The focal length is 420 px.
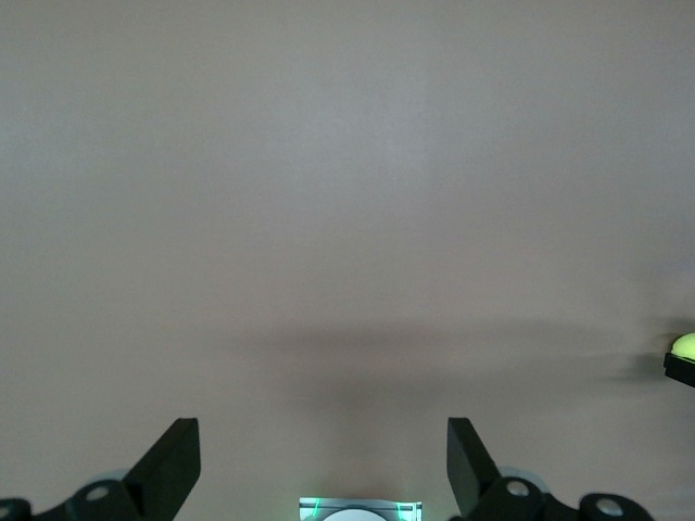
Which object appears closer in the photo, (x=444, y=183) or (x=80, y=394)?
(x=444, y=183)

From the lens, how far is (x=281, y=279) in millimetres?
604

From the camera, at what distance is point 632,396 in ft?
2.00

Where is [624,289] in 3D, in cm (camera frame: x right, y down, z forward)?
(38.5, 3.4, 58.6)

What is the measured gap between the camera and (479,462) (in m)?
0.12

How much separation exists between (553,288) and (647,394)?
0.21 meters

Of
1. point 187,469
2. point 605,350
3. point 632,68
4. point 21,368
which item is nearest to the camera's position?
point 187,469

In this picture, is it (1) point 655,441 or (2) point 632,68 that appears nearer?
(2) point 632,68

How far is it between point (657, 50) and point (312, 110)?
1.487 ft

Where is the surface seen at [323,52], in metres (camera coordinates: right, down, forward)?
(-0.037, -0.283, 0.556)

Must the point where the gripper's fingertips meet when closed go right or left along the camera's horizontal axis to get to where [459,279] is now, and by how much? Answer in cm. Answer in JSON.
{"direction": "right", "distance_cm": 16.4}

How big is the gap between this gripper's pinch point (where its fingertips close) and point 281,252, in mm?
450

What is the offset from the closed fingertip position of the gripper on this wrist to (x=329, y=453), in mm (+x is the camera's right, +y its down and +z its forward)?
(-22, 226, 477)

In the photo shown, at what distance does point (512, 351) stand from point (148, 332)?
53.5cm

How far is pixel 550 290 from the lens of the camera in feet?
1.94

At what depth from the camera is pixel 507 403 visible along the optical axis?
0.62 m

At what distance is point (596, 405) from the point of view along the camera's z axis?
2.009ft

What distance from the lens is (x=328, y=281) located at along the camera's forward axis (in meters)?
0.60

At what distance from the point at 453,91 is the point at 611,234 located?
0.962 feet

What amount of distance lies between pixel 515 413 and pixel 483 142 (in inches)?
15.47

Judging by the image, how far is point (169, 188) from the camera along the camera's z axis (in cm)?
59.1

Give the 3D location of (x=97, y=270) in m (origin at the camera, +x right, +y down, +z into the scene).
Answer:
(-0.372, 0.008, 0.613)

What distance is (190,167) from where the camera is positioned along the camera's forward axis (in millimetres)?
586

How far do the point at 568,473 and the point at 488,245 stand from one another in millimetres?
371

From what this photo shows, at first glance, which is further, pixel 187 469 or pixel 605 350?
pixel 605 350

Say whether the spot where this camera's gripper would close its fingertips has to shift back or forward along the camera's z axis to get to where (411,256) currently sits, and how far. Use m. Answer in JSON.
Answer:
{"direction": "forward", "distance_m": 0.428}

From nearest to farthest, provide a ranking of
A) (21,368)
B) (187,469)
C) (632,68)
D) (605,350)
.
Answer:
(187,469)
(632,68)
(605,350)
(21,368)
